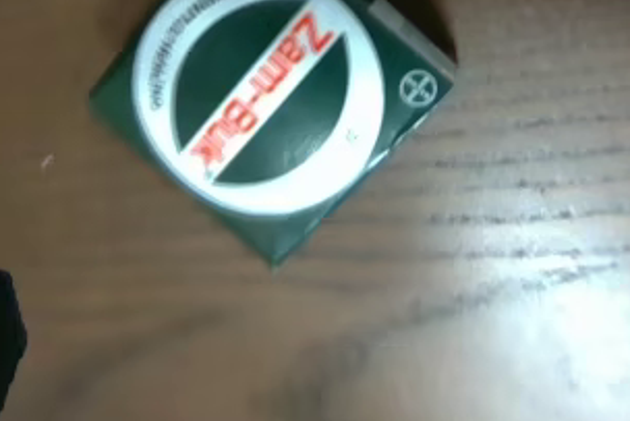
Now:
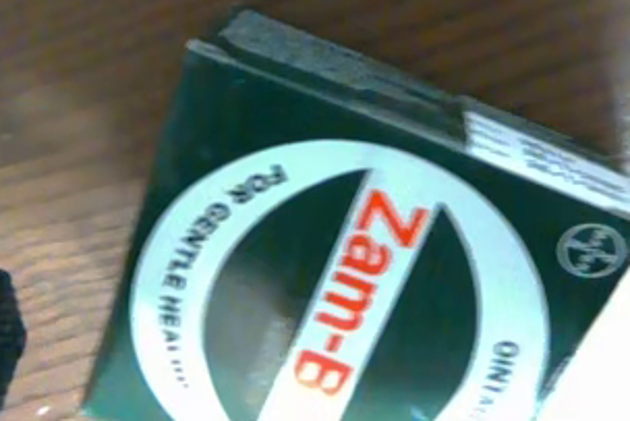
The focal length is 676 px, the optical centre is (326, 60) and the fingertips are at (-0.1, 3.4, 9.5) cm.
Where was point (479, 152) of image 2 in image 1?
[375, 11]
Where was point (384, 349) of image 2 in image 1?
[282, 111]
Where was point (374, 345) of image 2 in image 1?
[277, 106]
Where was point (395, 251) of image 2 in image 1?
[308, 52]
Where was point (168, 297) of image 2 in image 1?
[165, 42]
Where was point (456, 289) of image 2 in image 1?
[336, 86]
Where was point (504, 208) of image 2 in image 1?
[378, 47]
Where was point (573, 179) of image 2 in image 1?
[422, 47]
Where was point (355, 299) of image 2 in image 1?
[276, 75]
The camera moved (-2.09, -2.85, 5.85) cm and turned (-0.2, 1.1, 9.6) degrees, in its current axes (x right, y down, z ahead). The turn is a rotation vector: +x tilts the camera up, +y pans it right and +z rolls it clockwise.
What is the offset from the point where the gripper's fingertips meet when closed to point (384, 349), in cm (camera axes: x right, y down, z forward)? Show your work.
Match in image 1: (282, 111)
Lens distortion: small
With the camera's turn undone = (282, 111) rotated by (0.2, -1.1, -9.6) degrees = (278, 116)
Disparity in y = 116 − 349 = -233 px
Pixels from centre = 116 − 60 = 56 px
Depth = (focal length × move down − pixels from centre × move ahead) ÷ disparity = (676 × (-2.85) − 56 × 5.85) ÷ (-233) = (-1926.6 − 327.6) ÷ (-233) = -2254.2 ÷ (-233) = 9.7 cm
Right of the camera = (x − centre x) × depth ÷ focal length = (384 − 326) × 9.7 ÷ 676 = 0.8 cm
Down from the camera = (y − centre y) × depth ÷ focal length = (349 − 60) × 9.7 ÷ 676 = 4.1 cm
From the fingertips = (right, down, depth) − fingertips = (0.8, 4.1, 9.7) − (-0.1, 3.4, 9.5) = (0.9, 0.7, 0.2) cm
Between the fingers? yes
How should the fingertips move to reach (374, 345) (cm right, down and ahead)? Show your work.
Match in image 1: (277, 106)
Lens distortion: small
With the camera's turn undone = (277, 106) rotated by (0.2, -1.1, -9.6) degrees = (272, 112)
Disparity in y = 112 − 345 = -233 px
Pixels from centre = 112 − 60 = 52 px
Depth = (focal length × move down − pixels from centre × move ahead) ÷ disparity = (676 × (-2.85) − 52 × 5.85) ÷ (-233) = (-1926.6 − 304.2) ÷ (-233) = -2230.8 ÷ (-233) = 9.6 cm
Right of the camera = (x − centre x) × depth ÷ focal length = (374 − 326) × 9.6 ÷ 676 = 0.7 cm
Down from the camera = (y − centre y) × depth ÷ focal length = (345 − 60) × 9.6 ÷ 676 = 4.0 cm
From the fingertips = (right, down, depth) − fingertips = (0.7, 4.0, 9.6) − (-0.1, 3.4, 9.5) = (0.8, 0.6, 0.1) cm
Between the fingers? yes
